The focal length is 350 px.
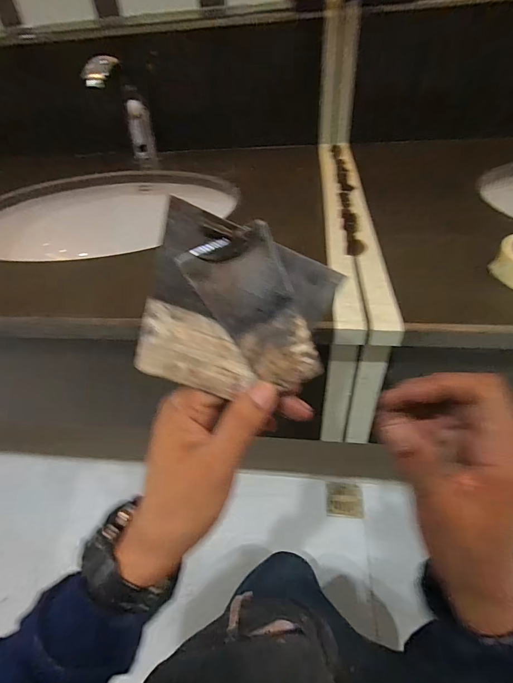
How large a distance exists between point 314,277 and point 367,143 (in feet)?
2.698

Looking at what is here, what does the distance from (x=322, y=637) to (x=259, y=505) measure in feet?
2.035

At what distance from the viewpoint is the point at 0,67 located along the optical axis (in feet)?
3.145

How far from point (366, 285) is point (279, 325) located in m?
0.162

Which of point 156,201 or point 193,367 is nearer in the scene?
point 193,367

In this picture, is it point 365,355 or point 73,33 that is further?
point 73,33

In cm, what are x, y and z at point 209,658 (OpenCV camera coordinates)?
(-4.8, 32.9, 36.6)

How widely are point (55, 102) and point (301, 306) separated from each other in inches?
50.44

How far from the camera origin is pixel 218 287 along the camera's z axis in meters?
0.207

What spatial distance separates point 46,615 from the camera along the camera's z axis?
0.233 metres

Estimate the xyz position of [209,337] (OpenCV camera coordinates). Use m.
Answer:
(-0.029, -0.002, 0.214)

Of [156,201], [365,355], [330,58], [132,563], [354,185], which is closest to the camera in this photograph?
[132,563]

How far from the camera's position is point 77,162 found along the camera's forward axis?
1214mm

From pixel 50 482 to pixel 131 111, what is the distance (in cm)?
111.1

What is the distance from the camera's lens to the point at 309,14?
23.81 inches

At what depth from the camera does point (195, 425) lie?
0.704 feet

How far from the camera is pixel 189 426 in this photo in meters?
0.214

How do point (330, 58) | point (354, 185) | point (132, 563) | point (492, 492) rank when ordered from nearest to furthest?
point (492, 492), point (132, 563), point (354, 185), point (330, 58)

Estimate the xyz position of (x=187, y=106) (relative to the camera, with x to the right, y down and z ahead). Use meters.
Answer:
(-0.148, -0.501, 0.751)

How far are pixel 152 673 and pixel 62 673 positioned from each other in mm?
204

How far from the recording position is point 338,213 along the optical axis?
0.468 m

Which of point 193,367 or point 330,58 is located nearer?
point 193,367

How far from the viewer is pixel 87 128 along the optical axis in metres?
1.155
